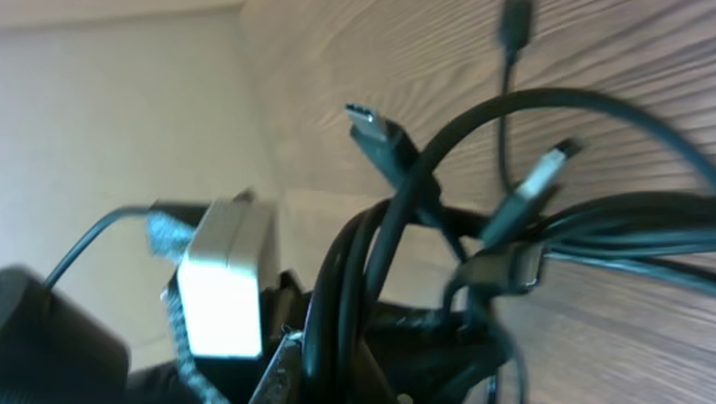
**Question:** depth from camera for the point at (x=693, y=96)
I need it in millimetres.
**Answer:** 225 millimetres

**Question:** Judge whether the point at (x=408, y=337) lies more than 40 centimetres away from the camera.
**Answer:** no

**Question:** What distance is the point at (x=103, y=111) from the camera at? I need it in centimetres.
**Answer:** 81.9 centimetres

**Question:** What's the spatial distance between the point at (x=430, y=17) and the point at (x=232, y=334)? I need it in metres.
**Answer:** 0.323 metres

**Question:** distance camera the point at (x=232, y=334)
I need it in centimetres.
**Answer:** 15.3 centimetres

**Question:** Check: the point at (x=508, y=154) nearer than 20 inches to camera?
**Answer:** yes

